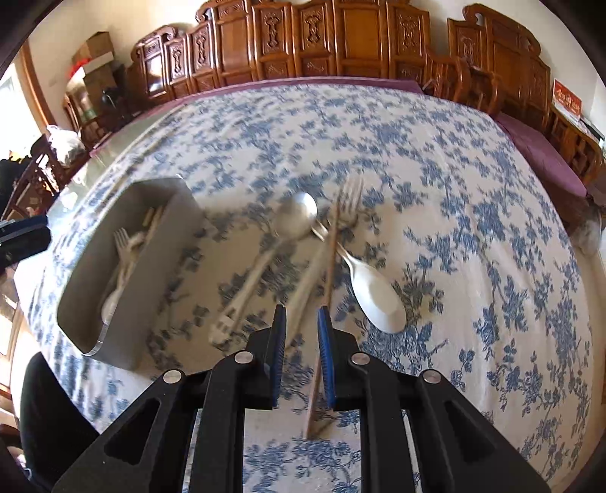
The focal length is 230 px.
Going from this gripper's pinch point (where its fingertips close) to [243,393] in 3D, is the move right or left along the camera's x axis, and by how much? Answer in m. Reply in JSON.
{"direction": "left", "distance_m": 0.020}

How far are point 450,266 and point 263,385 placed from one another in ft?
0.647

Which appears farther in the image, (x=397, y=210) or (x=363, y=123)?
(x=363, y=123)

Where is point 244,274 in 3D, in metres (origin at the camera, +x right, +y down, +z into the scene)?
(-0.052, 0.017, 0.208)

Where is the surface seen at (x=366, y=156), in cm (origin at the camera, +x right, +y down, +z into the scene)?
(8.9, -13.7, 29.0)

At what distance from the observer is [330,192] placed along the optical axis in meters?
0.255

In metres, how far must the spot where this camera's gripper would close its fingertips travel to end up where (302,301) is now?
0.058

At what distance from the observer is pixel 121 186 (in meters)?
0.353

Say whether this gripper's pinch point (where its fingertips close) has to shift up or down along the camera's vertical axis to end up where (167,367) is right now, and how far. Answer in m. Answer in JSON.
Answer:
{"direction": "down", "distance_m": 0.061}

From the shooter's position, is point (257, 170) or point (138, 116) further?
point (138, 116)

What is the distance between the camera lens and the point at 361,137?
12.71 inches

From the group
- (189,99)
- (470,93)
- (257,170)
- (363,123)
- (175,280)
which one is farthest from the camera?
(189,99)

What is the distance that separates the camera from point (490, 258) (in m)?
0.185

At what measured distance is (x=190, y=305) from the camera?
19.6cm

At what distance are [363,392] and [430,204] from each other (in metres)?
0.234

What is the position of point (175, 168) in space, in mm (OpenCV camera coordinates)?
(-215, -149, 339)

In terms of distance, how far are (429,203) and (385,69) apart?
1.091 metres

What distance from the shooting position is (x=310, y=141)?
12.83 inches

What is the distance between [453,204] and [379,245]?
121mm

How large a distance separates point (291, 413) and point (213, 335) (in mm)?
90

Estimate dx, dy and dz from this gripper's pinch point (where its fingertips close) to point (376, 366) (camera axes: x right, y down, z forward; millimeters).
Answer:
(24, 1, -59)

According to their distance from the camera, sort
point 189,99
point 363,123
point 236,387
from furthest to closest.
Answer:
point 189,99
point 363,123
point 236,387

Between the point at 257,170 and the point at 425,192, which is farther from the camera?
the point at 257,170

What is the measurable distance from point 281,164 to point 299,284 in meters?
0.182

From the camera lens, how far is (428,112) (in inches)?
14.99

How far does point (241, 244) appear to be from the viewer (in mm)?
228

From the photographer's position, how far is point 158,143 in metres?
0.430
